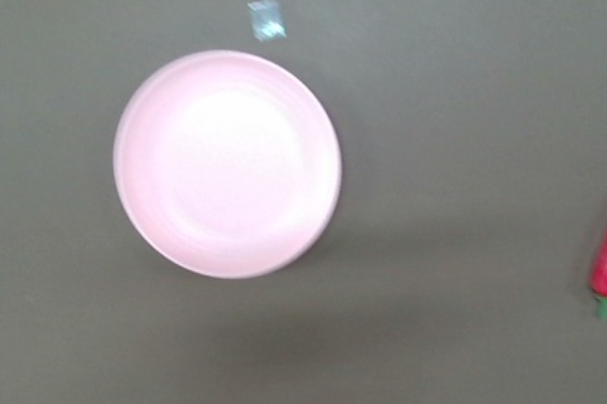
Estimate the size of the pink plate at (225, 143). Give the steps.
Real size ~ 20.0 cm
Edges: (124, 113), (330, 216)
Size in the image = sqrt((330 - 124)**2 + (216 - 113)**2) = 230 px
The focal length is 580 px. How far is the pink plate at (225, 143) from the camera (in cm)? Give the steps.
Depth = focal length * real size / size in the image = 580 * 20.0 / 230 = 50.4 cm
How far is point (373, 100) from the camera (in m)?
0.52
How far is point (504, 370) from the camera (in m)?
0.57
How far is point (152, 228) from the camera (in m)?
0.53
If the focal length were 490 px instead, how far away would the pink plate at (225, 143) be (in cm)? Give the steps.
Depth = focal length * real size / size in the image = 490 * 20.0 / 230 = 42.6 cm
